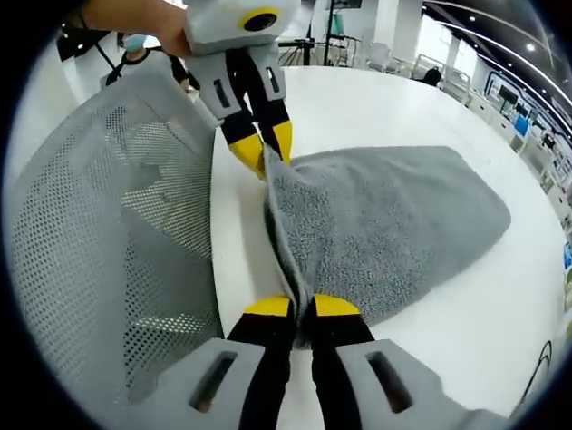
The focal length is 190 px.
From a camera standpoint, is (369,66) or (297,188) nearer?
(297,188)

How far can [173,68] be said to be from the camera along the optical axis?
65.1 cm

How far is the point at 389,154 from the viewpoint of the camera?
0.231 m

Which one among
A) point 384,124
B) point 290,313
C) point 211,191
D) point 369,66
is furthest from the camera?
point 369,66

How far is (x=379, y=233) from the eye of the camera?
15.7cm

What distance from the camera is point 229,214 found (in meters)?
0.191

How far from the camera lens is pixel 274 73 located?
15.0 cm

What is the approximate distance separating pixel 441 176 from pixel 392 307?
206mm

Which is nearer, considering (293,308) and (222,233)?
(293,308)

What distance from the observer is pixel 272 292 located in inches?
5.72

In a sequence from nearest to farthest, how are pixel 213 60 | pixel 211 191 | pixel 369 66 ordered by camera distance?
pixel 213 60
pixel 211 191
pixel 369 66

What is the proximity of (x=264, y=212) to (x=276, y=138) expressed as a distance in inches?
2.92

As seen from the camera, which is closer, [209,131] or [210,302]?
[210,302]

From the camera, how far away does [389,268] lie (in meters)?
0.136

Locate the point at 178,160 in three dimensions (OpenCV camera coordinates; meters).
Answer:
(-0.127, -0.063, 0.193)

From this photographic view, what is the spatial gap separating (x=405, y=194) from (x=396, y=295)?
118mm

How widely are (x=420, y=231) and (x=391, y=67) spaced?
3774 millimetres

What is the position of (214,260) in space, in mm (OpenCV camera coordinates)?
(-65, 42, 163)

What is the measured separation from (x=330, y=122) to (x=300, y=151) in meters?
0.102

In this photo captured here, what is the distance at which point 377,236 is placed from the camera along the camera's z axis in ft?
0.510

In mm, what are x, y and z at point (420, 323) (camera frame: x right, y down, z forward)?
(114, 96, 116)

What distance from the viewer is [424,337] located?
0.107 metres
